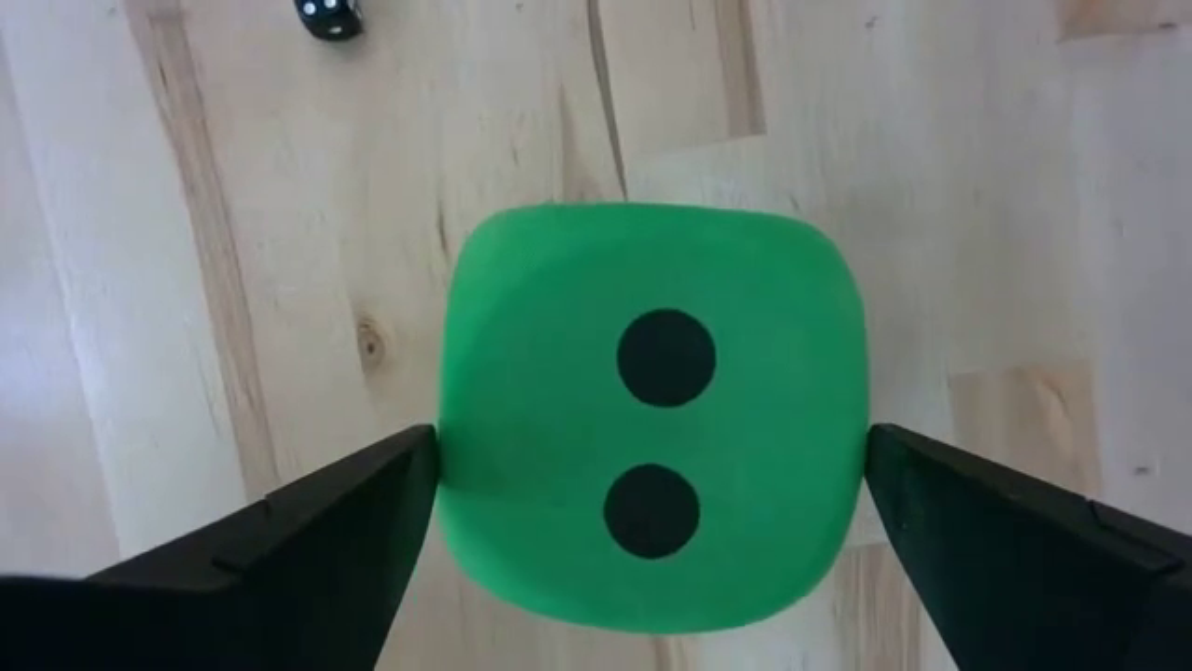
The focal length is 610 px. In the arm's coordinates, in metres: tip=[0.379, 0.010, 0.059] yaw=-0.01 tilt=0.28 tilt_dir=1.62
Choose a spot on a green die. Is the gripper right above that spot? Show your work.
Green die: pixel (656, 409)
Where the gripper would land: (657, 445)
Offset right in the picture ~ -0.001 m
Offset up in the picture ~ 0.008 m
Picture right, in the arm's axes = (cos(yaw), sin(yaw)) = (cos(-0.01), sin(-0.01)) = (1.000, -0.010)
Picture up, in the arm's axes = (-sin(yaw), cos(yaw)) = (0.010, 1.000)
Move = offset right * picture right + offset up * picture up = -0.001 * (1.000, -0.010) + 0.008 * (0.010, 1.000) = (-0.001, 0.008) m
New position = tip + move = (0.379, 0.010) + (-0.001, 0.008) = (0.378, 0.018) m
Length of the move = sqrt((-0.001)**2 + 0.008**2) = 0.008 m
Lined up (within 0.02 m)? 0.008 < 0.02, so yes
